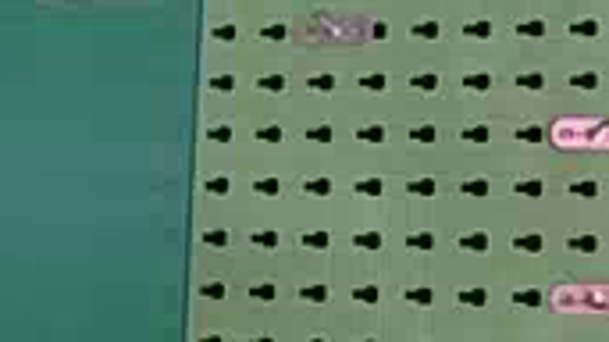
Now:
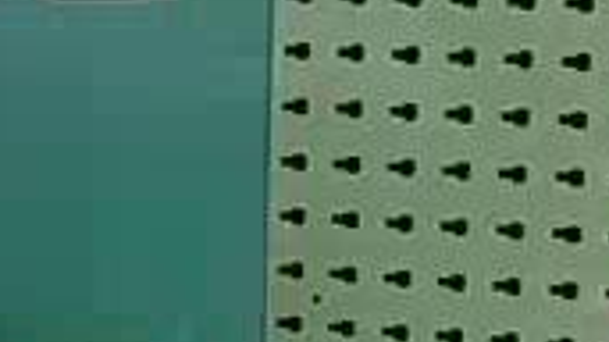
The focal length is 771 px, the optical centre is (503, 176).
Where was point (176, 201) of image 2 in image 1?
out of view
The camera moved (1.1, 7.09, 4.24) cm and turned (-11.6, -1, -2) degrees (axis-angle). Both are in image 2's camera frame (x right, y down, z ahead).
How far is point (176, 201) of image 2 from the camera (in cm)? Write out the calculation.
Same point in image 1: out of view, so can't triangulate
Depth: about 74.2 cm
